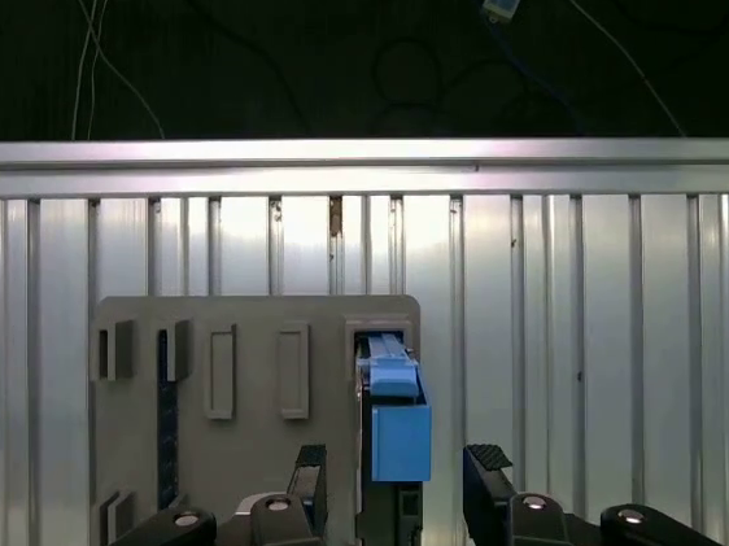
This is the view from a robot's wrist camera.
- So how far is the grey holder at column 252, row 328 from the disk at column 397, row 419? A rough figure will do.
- 17 centimeters
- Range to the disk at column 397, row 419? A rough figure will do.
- 18 centimeters
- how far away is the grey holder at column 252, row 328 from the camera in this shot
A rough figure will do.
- 33 centimeters
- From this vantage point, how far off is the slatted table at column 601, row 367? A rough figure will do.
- 34 centimeters
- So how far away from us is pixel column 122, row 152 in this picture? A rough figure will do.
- 34 centimeters
